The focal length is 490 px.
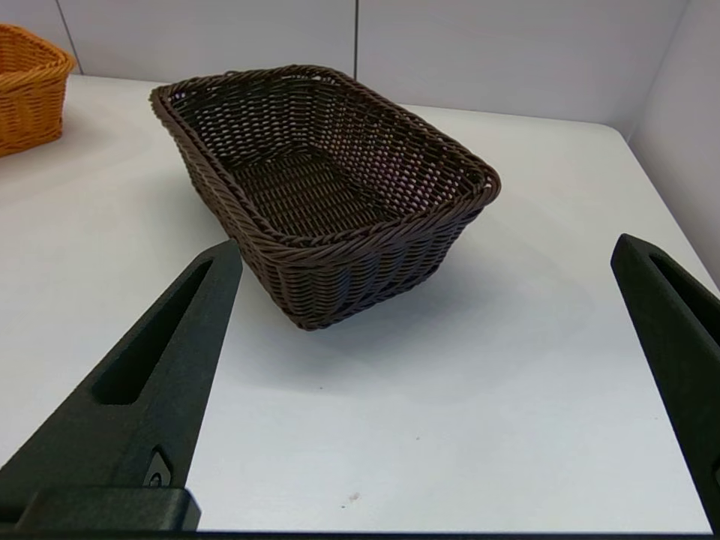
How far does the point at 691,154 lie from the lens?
0.600m

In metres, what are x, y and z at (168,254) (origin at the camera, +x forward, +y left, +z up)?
(0.499, 0.193, 0.016)

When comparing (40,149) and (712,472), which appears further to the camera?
(40,149)

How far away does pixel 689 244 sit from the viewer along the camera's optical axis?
533mm

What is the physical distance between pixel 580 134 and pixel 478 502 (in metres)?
0.620

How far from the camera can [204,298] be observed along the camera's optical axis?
0.099 m

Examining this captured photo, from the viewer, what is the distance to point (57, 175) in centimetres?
60.9

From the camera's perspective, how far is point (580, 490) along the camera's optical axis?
32.1cm

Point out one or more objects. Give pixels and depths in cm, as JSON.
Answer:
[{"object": "white table", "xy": [484, 391], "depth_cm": 38.0}, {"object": "dark basket", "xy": [319, 187], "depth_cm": 57.7}]

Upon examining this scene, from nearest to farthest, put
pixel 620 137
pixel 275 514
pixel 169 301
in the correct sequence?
pixel 169 301 → pixel 275 514 → pixel 620 137

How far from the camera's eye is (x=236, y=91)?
567mm

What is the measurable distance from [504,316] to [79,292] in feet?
1.291

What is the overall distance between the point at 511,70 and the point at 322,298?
54.6 cm

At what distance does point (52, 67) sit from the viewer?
0.603 metres

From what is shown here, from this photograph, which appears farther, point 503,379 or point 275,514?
point 503,379

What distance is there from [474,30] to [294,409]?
61.1cm

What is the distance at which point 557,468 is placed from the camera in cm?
33.2

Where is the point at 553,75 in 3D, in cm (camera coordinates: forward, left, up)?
(73.3, -29.9, 30.1)
